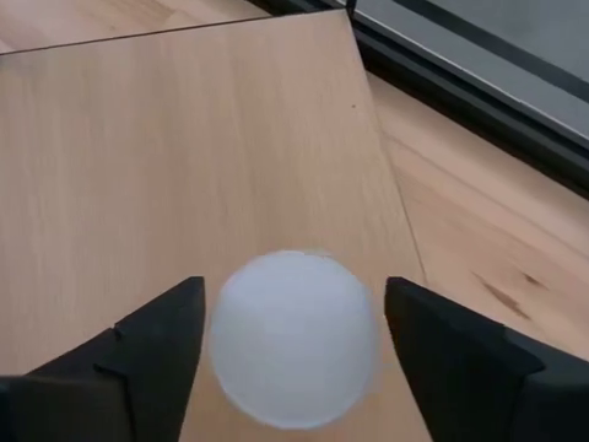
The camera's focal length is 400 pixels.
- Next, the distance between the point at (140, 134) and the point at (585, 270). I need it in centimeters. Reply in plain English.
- The vector from the point at (140, 134) to the point at (585, 270) has a length of 25.6 centimeters.
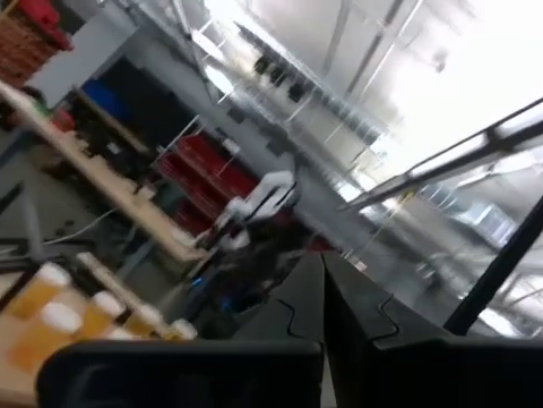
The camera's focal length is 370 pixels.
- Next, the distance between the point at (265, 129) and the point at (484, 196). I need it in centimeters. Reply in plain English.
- The vector from the point at (265, 129) to the point at (484, 196) has a length of 261.0 centimeters.
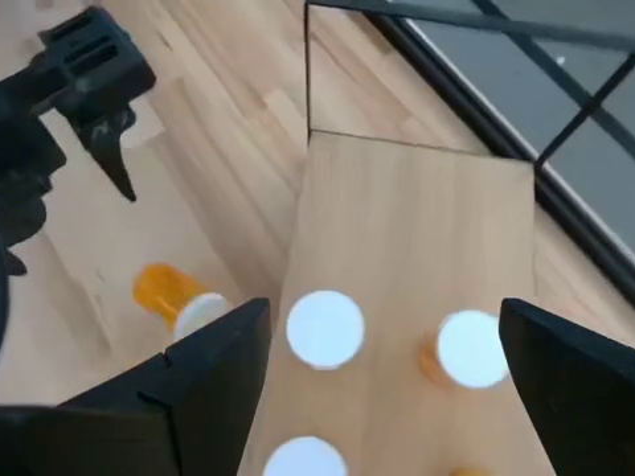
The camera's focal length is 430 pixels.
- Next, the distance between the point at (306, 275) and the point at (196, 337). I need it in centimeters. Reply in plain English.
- The vector from the point at (306, 275) to the point at (196, 337) has a length of 24.7 centimeters.
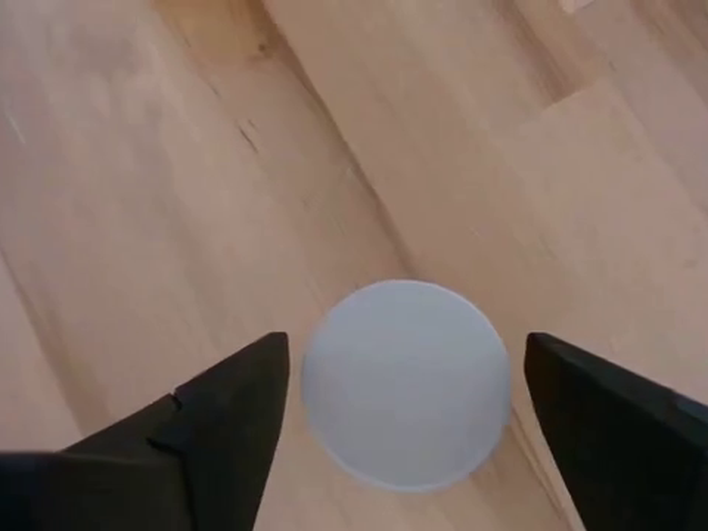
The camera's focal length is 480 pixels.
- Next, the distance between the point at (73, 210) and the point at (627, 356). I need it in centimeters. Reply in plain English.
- The vector from the point at (73, 210) to the point at (627, 356) has a length of 21.0 centimeters.
